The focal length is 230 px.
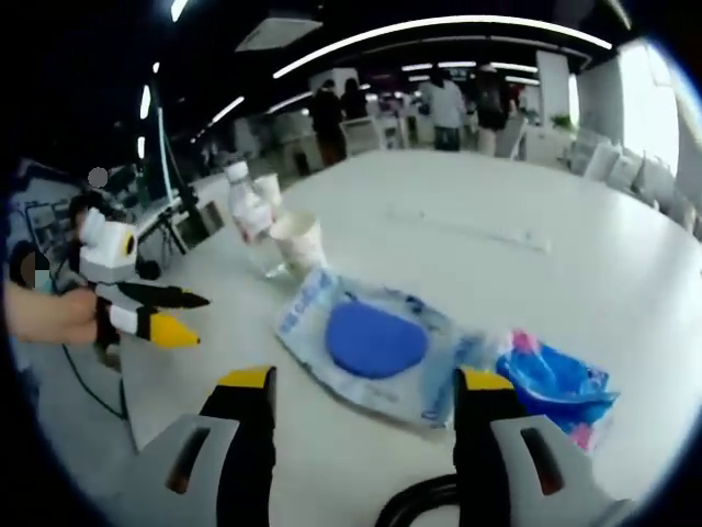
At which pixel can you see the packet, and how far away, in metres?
(373, 343), 0.207 metres

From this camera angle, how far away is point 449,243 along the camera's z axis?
33.0 cm

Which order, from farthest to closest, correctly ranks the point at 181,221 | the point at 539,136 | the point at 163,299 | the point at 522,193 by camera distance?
1. the point at 539,136
2. the point at 181,221
3. the point at 522,193
4. the point at 163,299

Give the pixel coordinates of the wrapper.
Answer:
(554, 382)

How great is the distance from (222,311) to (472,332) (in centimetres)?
32.7

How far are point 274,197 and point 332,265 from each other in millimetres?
395

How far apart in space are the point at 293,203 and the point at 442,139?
2419 millimetres

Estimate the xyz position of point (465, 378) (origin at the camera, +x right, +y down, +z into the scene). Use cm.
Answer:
(4.7, 5.0, 9.0)

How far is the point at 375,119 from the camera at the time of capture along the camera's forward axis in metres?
2.225

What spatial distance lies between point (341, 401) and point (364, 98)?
3352mm

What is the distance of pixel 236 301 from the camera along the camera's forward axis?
0.308 metres

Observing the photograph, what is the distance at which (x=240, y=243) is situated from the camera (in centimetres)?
46.5

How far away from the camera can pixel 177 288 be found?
0.240m

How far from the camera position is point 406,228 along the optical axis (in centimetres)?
38.0

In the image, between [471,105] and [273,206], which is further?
[471,105]

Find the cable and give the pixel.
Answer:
(422,507)

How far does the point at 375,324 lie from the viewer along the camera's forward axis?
22.4 centimetres

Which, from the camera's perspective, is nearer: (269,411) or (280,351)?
(269,411)

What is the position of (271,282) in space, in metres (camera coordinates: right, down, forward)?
(-0.135, 0.023, 0.329)

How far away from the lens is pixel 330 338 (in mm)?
219
